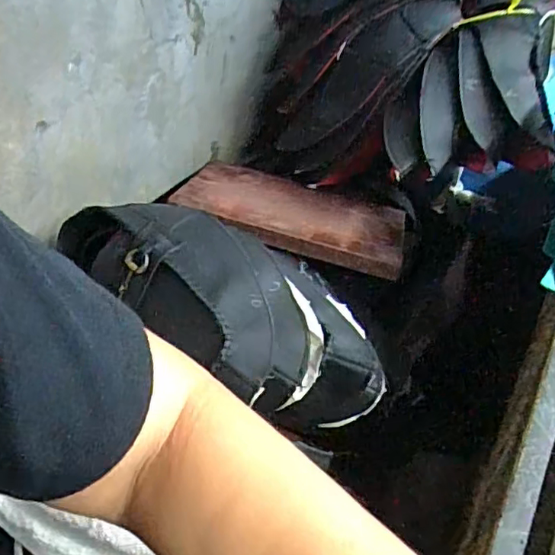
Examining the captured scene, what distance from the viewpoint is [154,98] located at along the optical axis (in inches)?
25.60

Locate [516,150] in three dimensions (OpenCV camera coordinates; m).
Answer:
(0.272, -0.145, 0.655)

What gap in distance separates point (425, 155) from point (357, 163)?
0.138 meters

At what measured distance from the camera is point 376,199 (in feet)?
2.660

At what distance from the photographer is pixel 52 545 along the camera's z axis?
1.339 feet

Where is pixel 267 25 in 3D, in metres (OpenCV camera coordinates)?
(-0.013, -0.328, 0.746)

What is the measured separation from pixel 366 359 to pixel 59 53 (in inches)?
15.27

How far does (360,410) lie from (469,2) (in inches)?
19.53

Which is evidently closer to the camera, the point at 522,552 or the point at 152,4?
the point at 522,552

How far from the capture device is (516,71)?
0.644 m

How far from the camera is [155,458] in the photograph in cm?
24.9

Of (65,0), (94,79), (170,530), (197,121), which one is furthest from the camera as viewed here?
(197,121)

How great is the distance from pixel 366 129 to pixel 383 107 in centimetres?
3.5

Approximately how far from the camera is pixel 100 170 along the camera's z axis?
607mm

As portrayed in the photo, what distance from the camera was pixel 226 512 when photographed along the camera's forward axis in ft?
0.775

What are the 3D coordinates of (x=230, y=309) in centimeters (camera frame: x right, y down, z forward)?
(-4.0, 2.7, 48.0)

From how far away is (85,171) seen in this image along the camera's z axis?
1.915 ft

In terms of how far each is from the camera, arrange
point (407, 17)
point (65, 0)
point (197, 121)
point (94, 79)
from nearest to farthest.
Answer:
point (65, 0)
point (94, 79)
point (407, 17)
point (197, 121)

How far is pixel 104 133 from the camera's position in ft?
1.969

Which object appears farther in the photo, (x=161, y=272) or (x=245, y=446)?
(x=161, y=272)

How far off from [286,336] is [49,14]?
34.0 centimetres

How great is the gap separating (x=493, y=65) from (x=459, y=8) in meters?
0.097

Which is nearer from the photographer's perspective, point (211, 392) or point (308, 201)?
point (211, 392)
